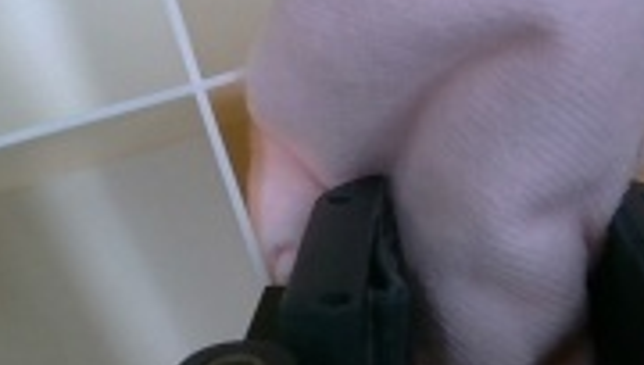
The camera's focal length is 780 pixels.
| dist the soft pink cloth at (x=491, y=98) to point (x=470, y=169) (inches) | 0.3 |
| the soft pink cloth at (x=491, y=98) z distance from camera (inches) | 3.1 |
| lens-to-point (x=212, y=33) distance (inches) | 5.7 |
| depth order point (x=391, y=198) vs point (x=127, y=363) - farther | point (x=127, y=363) |
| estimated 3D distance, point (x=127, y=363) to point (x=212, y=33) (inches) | 2.4 |
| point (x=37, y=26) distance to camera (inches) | 5.6 |
